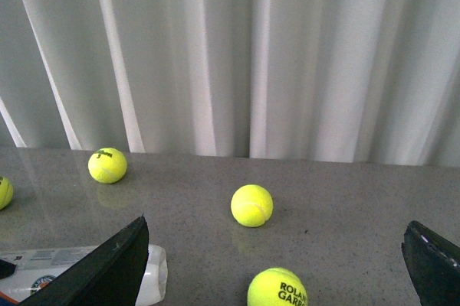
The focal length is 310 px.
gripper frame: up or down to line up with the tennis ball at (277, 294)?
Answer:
down
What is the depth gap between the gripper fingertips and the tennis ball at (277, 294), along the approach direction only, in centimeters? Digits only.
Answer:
13.1
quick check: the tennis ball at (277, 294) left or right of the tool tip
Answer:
right
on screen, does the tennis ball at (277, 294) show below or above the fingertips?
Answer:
below
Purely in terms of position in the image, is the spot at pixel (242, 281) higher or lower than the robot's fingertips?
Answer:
lower
